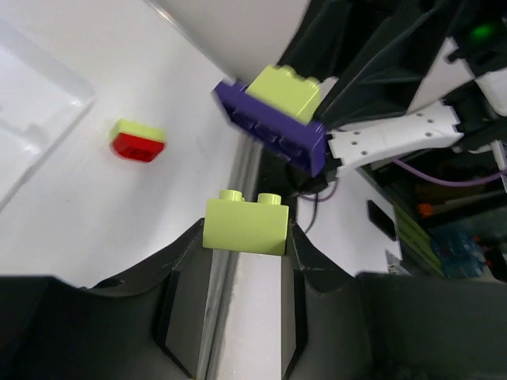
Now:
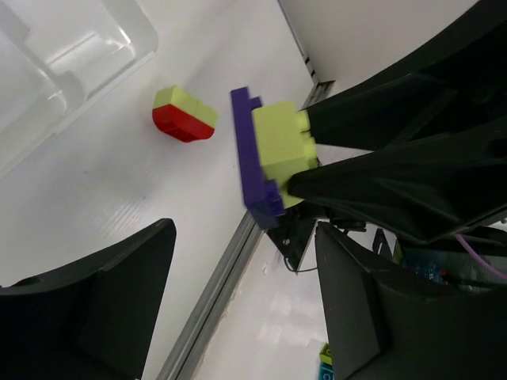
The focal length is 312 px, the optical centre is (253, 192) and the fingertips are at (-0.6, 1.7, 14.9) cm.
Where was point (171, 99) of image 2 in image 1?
[120, 129]
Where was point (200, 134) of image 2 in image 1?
[153, 149]
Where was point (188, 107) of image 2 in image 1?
[135, 131]
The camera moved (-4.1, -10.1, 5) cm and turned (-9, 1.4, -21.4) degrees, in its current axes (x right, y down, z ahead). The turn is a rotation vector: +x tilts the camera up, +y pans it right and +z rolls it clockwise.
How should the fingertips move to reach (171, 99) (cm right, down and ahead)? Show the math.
Match in image 1: (120, 129)
Lens distortion: small
Corrected for the turn = (120, 129) rotated by (9, -1.4, 21.4) degrees = (147, 26)
Disparity in y = 26 - 99 = -73 px
Pixels from centre = 26 - 192 = -166 px
Depth = (focal length * move down - pixels from centre * move ahead) / disparity = (312 * (-10.1) - (-166) * 5) / (-73) = (-3151.2 - (-830)) / (-73) = -2321.2 / (-73) = 31.8 cm
Right of the camera = (x - centre x) * depth / focal length = (171 - 253) * 31.8 / 312 = -8.4 cm
Down from the camera = (y - centre y) * depth / focal length = (99 - 192) * 31.8 / 312 = -9.5 cm
Offset = (right, down, depth) - fingertips = (-8.4, -9.5, 31.8) - (-0.6, 1.7, 14.9) = (-7.8, -11.2, 16.9) cm
Is that point where the fingertips would close? no
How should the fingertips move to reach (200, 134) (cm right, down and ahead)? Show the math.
Match in image 1: (153, 149)
Lens distortion: small
Corrected for the turn = (153, 149) rotated by (9, -1.4, 21.4) degrees = (173, 61)
Disparity in y = 61 - 134 = -73 px
Pixels from centre = 61 - 192 = -131 px
Depth = (focal length * move down - pixels from centre * move ahead) / disparity = (312 * (-10.1) - (-131) * 5) / (-73) = (-3151.2 - (-655)) / (-73) = -2496.2 / (-73) = 34.2 cm
Right of the camera = (x - centre x) * depth / focal length = (200 - 253) * 34.2 / 312 = -5.8 cm
Down from the camera = (y - centre y) * depth / focal length = (134 - 192) * 34.2 / 312 = -6.4 cm
Offset = (right, down, depth) - fingertips = (-5.8, -6.4, 34.2) - (-0.6, 1.7, 14.9) = (-5.2, -8.1, 19.3) cm
Is that point where the fingertips would close? no
